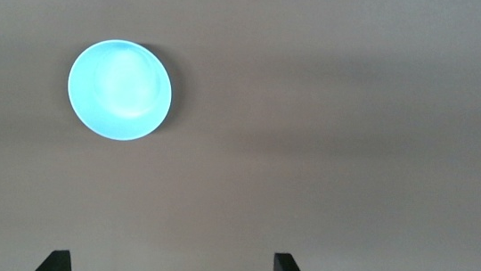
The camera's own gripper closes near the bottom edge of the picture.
Relative to the hand, does the blue bowl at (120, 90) fall on the left or right? Left
If the end effector travels 15 cm straight along where it's pointed, does it stop short of the blue bowl? True or false? True
Based on the wrist camera, what up or down move of the end effector aligns it with the blue bowl? Round it. 8 cm up
